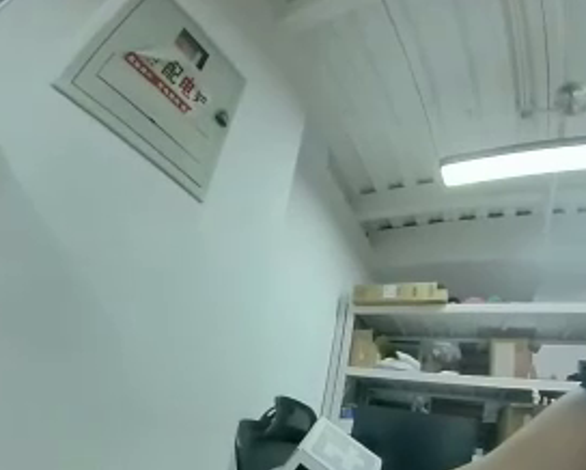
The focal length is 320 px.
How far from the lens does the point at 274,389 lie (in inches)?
55.62

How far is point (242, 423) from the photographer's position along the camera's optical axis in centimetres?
90.8

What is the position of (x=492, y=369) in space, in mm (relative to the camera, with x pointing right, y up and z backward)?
(1286, -760, -1809)

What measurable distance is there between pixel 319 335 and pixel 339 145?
133.5cm

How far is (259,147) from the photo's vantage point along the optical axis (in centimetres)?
121.8

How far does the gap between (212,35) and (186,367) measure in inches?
42.61

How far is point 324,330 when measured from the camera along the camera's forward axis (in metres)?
1.962

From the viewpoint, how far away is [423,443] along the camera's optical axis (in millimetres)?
1297

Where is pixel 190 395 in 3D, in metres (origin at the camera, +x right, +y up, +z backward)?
(-0.265, -0.412, -0.745)

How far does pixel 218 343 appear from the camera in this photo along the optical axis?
0.873 m

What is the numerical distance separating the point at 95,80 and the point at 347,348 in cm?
191.4

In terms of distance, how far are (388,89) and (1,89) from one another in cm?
193.0

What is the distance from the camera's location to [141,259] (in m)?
0.705

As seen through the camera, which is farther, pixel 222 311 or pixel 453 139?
pixel 453 139

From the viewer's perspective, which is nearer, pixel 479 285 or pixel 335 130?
pixel 335 130

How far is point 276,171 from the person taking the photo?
4.257ft

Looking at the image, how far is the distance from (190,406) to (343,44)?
6.239 feet

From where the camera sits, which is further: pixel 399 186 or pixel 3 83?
pixel 399 186

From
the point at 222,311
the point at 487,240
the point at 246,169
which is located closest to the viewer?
the point at 222,311

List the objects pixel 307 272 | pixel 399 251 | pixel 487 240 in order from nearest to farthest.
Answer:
pixel 307 272 → pixel 487 240 → pixel 399 251

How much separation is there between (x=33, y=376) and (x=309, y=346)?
1499mm

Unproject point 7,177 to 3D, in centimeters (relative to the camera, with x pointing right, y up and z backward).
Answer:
(-50.6, 14.1, -48.2)

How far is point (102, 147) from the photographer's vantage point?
2.205 feet
